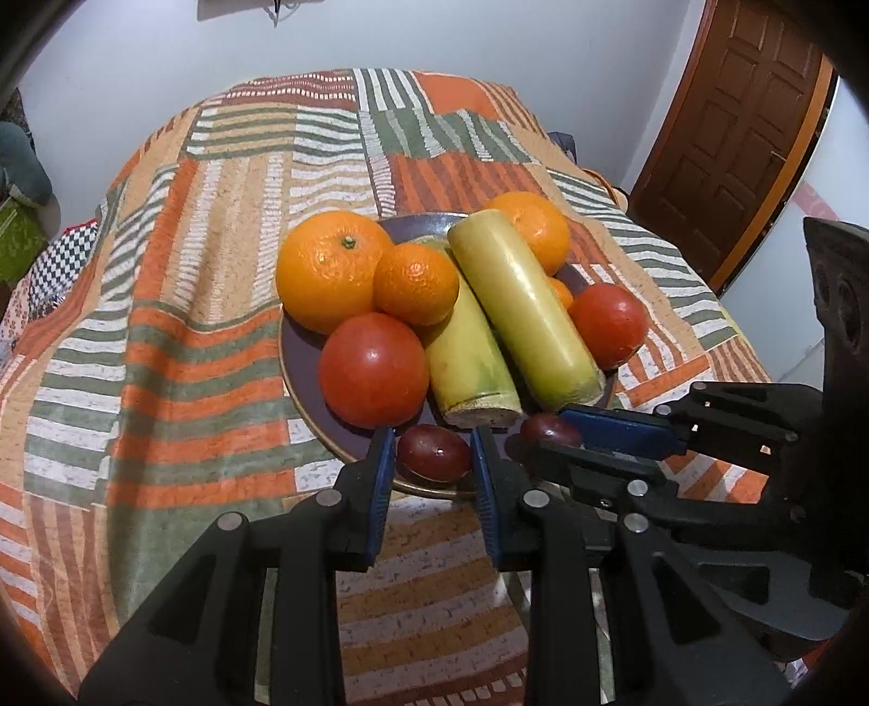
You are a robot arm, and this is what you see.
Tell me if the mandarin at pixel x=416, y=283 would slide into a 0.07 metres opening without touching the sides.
Yes.
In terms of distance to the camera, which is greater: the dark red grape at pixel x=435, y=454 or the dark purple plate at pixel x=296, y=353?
The dark purple plate.
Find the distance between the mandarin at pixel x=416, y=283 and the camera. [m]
~0.131 metres.
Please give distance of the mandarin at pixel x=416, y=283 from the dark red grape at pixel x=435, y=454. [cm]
~6.6 centimetres.
